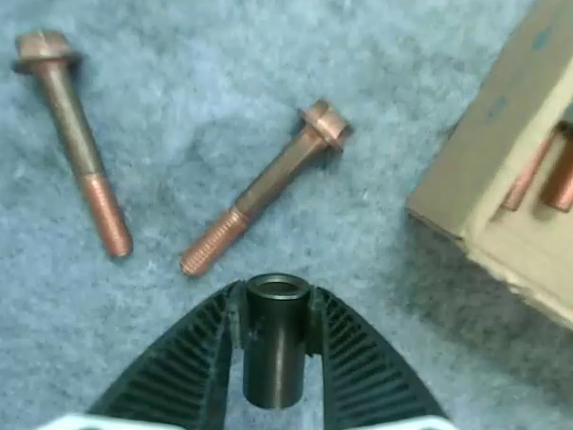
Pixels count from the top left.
Question: What's the front-to-back distance from the black sleeve at pixel (273, 359) to the spot at (178, 239), relative to the camera?
Answer: 3.5 centimetres

Question: Estimate the camera's range to the cardboard box at pixel (483, 132).
Answer: 12.0 centimetres

Question: What's the spatial distance between the spot at (421, 102) and the spot at (331, 157)?
Answer: 3.5 centimetres

Question: Tell me the distance between the cardboard box at pixel (483, 132) and the black sleeve at pixel (273, 359).
Answer: 8.6 centimetres

Question: Say the depth of the spot at (78, 222).
Answer: 15.0 centimetres

Question: How far do you reckon the spot at (6, 101) is from the spot at (178, 239)?
Answer: 7.2 centimetres

Question: Depth reading at the spot at (89, 363)?
Answer: 15.7 centimetres

